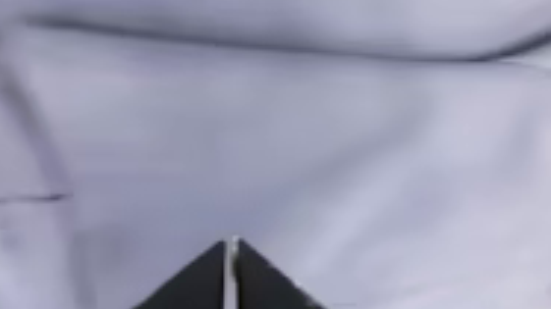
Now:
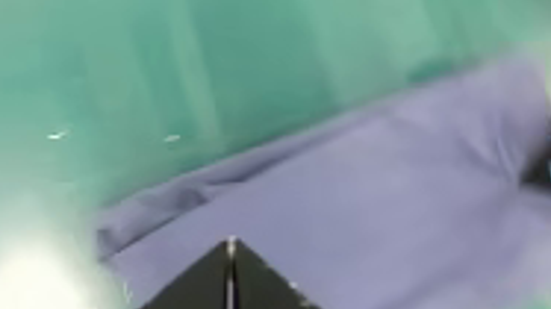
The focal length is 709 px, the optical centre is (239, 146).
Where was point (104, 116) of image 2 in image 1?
out of view
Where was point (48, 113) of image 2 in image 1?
out of view
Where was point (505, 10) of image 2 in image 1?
out of view
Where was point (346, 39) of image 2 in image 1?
out of view
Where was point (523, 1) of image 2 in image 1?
out of view
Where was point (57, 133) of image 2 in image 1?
out of view
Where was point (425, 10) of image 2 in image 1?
out of view
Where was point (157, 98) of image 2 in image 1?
out of view
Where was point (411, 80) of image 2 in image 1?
out of view
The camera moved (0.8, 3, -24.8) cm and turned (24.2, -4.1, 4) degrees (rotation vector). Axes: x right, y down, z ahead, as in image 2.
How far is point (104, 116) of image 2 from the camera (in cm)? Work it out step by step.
Match in image 1: out of view, so can't triangulate
Depth by eye ≈ 49.4 cm
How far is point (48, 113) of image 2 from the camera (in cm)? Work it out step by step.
Match in image 1: out of view, so can't triangulate
Depth by eye ≈ 49.1 cm
